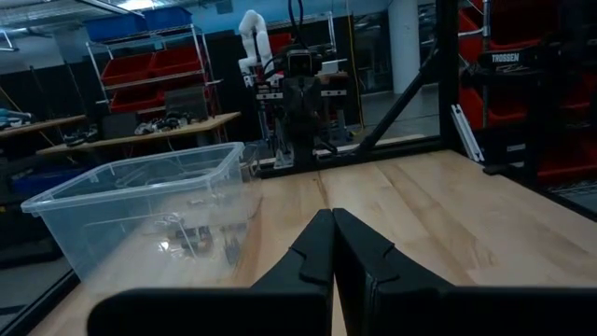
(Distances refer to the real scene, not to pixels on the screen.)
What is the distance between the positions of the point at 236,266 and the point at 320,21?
4.091 m

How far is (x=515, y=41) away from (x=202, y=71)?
276.6cm

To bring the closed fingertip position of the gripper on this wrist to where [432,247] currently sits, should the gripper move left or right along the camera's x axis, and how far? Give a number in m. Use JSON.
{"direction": "right", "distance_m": 0.165}

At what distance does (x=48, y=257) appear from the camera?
2184mm

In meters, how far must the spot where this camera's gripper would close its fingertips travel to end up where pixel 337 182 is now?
0.569

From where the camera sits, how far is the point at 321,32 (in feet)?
12.994

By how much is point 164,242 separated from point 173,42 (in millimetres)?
3566

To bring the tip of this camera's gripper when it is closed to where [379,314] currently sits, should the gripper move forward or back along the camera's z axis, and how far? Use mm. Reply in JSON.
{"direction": "back", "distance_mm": 49}

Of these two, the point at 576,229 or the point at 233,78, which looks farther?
the point at 233,78

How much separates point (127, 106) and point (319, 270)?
3.643 m

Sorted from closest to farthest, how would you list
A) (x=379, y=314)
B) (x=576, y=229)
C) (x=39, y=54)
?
1. (x=379, y=314)
2. (x=576, y=229)
3. (x=39, y=54)

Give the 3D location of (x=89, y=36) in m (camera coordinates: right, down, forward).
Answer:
(-2.170, -1.372, 3.067)

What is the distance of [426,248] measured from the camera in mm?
400

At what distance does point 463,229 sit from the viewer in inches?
16.84

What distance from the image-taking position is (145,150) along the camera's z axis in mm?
3047

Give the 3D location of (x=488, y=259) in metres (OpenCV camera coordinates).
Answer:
(0.225, 0.107, 0.359)

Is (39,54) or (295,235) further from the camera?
(39,54)

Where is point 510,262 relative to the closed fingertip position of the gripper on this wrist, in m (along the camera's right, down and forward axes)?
(0.236, 0.089, 0.240)

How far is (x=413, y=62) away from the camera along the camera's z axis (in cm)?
420.5

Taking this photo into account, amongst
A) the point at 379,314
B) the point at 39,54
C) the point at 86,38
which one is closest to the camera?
the point at 379,314

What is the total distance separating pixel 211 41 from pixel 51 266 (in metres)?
2.599

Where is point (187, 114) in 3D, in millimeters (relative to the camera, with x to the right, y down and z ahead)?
(-1067, -533, 2856)

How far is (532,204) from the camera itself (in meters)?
0.459

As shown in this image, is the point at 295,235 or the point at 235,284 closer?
the point at 235,284

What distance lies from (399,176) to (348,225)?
58.8cm

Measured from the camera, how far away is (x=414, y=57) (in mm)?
4191

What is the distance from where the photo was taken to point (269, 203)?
2.047 ft
